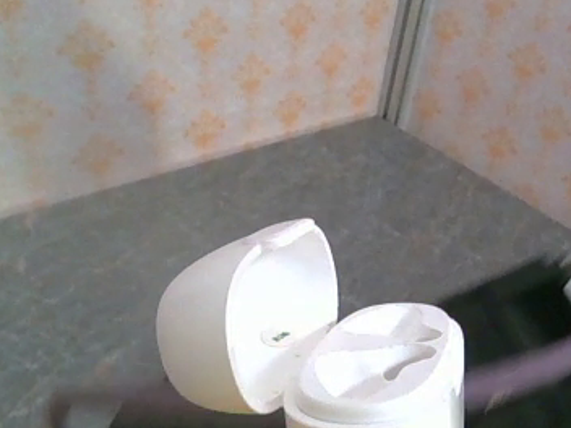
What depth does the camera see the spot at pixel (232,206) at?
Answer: 76.9 cm
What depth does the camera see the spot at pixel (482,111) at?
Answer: 93.3 cm
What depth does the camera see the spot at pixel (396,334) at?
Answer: 9.0 cm
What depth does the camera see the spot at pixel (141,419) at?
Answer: 19.9 cm
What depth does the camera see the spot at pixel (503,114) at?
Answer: 90.6 cm
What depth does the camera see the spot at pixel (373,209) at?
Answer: 79.6 cm
